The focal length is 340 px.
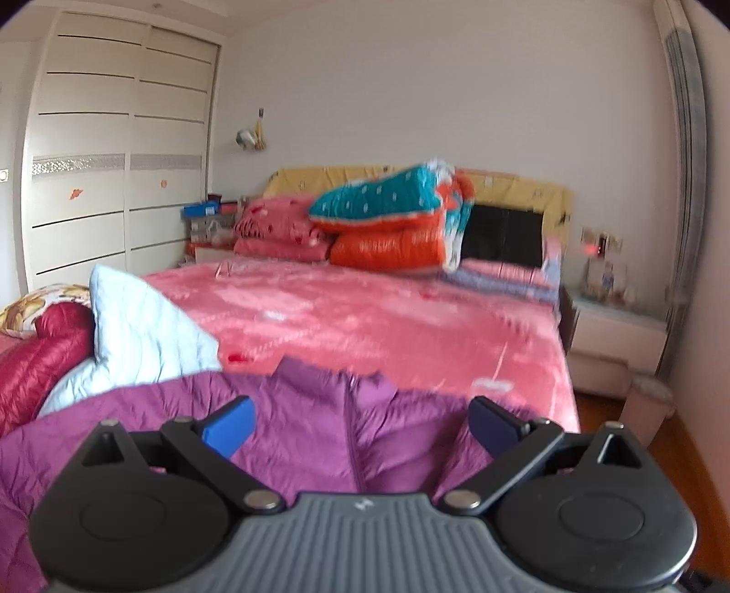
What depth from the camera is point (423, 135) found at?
1.72 metres

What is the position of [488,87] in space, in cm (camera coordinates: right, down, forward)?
(66.3, -126.4, 146.4)

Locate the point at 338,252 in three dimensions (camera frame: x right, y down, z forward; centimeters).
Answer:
(-13.0, -30.8, 155.5)

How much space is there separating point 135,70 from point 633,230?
333.7cm

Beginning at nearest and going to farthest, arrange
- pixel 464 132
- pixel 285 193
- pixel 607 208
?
pixel 607 208, pixel 464 132, pixel 285 193

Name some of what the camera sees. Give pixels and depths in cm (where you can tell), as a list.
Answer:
- nightstand (616, 338): 119.5 cm
- pink bed (411, 320): 98.2 cm
- black pillow (503, 238): 132.0 cm
- light blue garment (141, 328): 40.3 cm
- dark red jacket (40, 356)

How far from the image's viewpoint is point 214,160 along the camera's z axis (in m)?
2.41

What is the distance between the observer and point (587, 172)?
136.7 cm

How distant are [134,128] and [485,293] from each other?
2516 millimetres

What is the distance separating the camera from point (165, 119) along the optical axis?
1.95m

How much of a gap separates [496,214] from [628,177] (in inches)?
32.71

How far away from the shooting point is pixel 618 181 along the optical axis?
4.251 ft

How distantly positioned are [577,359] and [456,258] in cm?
72.9

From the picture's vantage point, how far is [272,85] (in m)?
2.02

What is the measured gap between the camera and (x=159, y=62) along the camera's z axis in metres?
1.67

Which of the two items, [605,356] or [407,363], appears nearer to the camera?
[407,363]

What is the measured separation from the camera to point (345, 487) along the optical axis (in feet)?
1.07

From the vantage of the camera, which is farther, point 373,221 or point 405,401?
point 373,221
